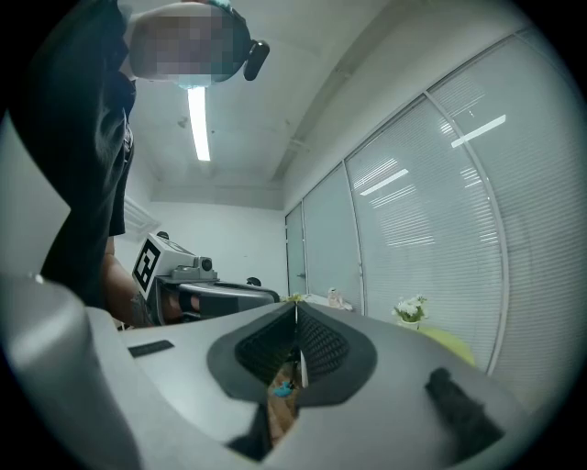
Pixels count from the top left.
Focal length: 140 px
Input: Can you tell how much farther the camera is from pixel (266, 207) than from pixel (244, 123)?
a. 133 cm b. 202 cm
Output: a. 133 cm
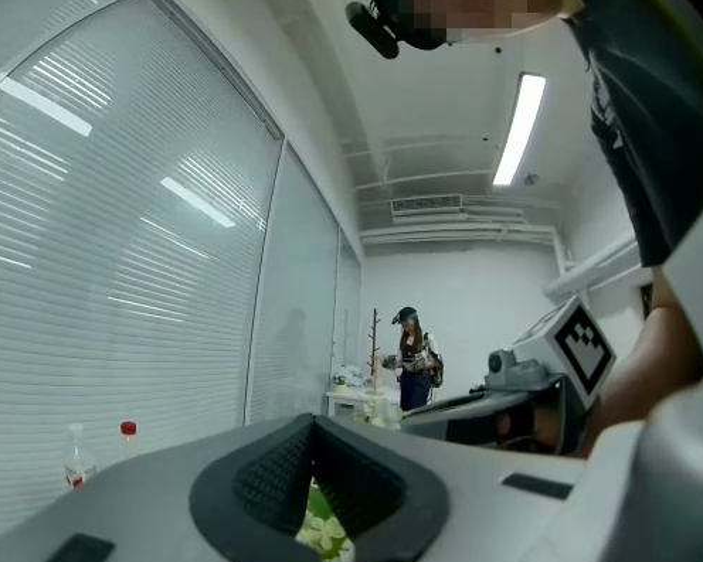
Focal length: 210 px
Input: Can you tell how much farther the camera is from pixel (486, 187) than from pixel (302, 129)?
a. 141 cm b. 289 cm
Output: a. 141 cm
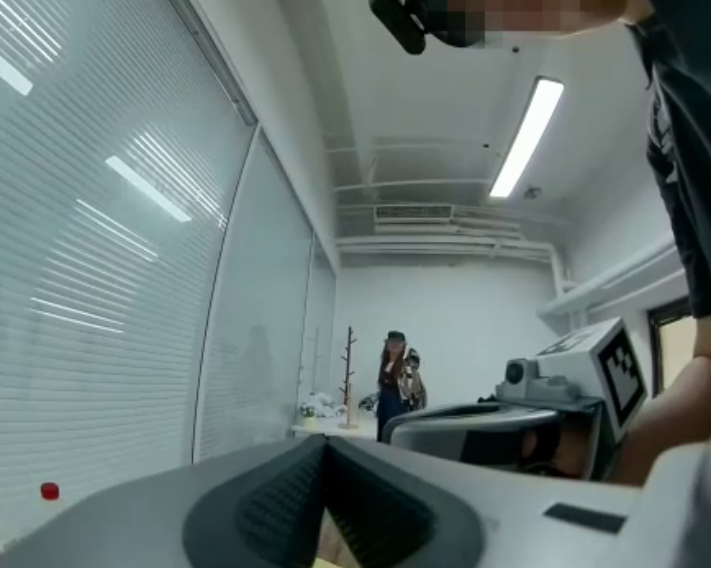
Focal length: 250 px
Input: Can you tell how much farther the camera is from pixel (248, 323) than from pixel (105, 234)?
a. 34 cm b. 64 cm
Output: b. 64 cm
